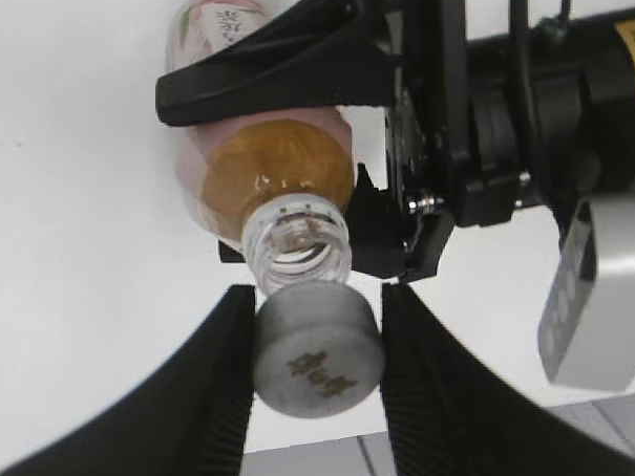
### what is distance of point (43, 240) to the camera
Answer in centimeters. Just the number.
33.9

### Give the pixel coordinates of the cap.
(316, 348)

